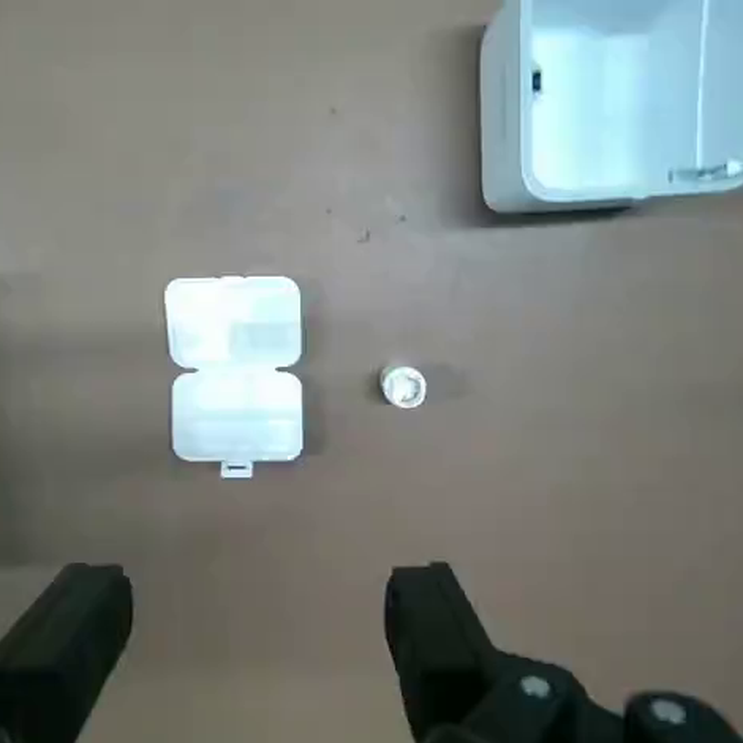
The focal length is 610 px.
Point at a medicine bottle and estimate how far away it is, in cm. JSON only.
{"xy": [403, 388], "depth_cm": 48.6}
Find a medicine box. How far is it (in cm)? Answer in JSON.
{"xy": [234, 372], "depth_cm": 51.5}
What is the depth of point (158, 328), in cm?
52.4
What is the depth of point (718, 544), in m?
0.545
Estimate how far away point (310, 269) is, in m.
0.512
